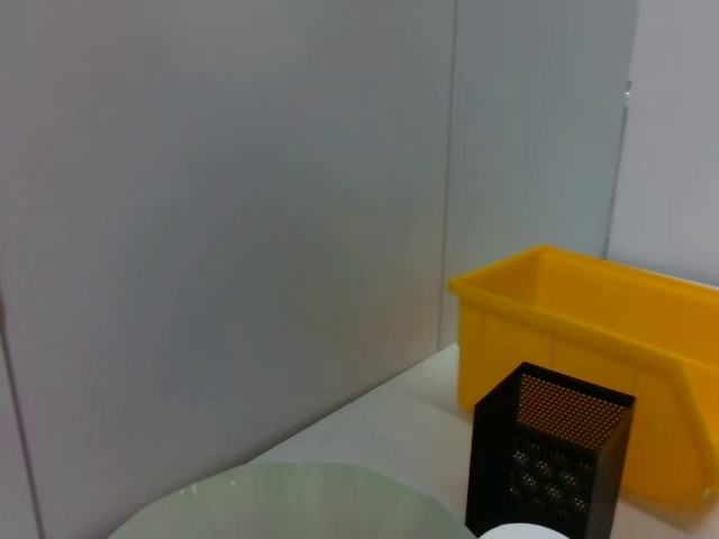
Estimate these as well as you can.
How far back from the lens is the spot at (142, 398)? 0.453 m
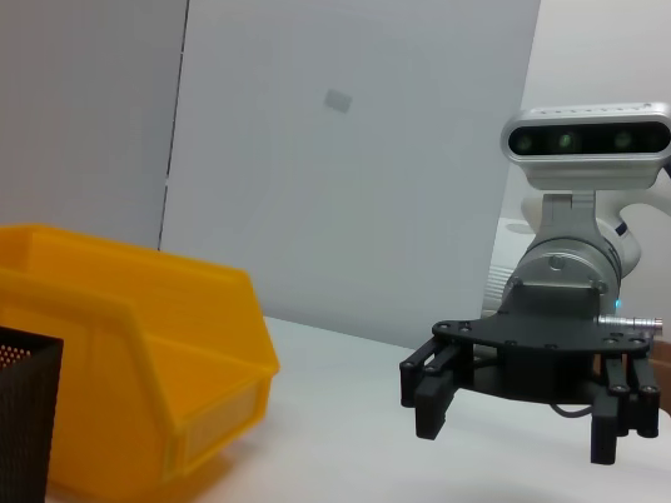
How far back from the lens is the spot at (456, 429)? 0.636 m
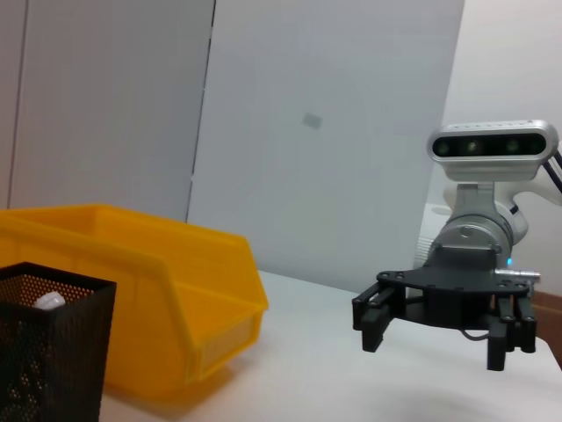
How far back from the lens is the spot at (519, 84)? 2.458 m
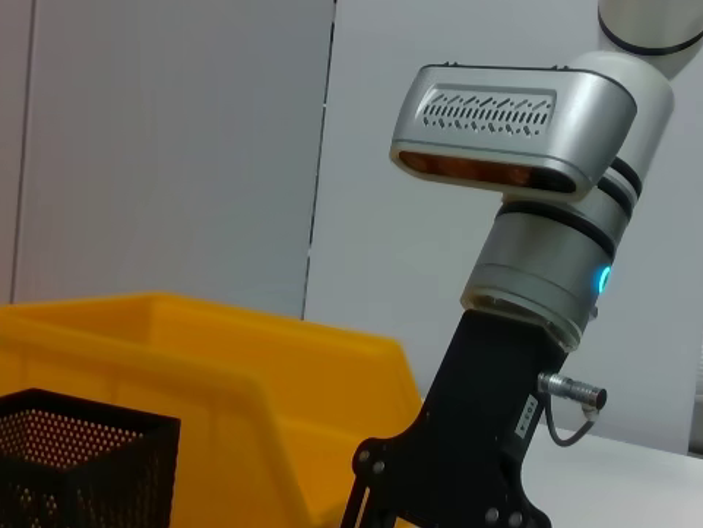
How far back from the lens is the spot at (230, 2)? 0.766 m
